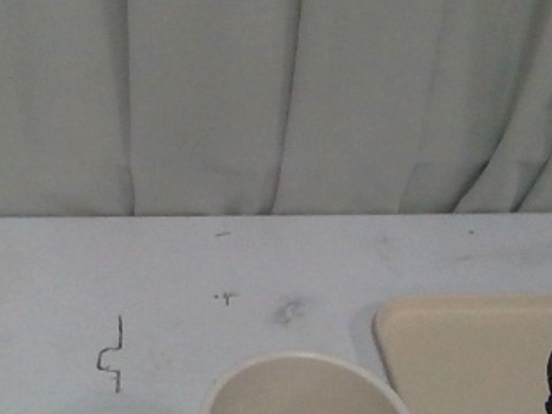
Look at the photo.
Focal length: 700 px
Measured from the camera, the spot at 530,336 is 20 in away.
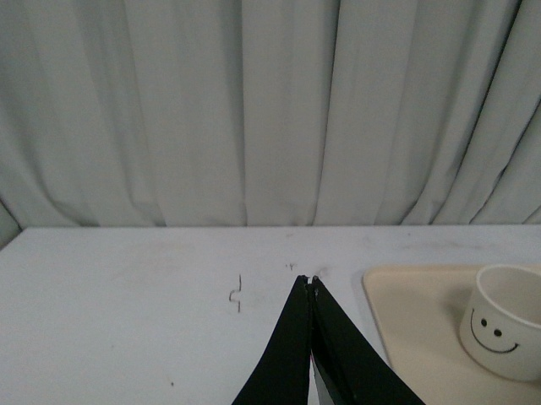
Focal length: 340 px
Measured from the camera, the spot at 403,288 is 18 in away.
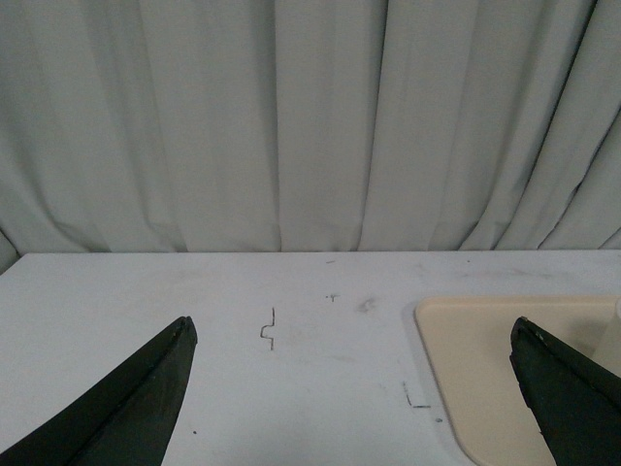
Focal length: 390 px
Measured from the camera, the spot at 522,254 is 24 in away.
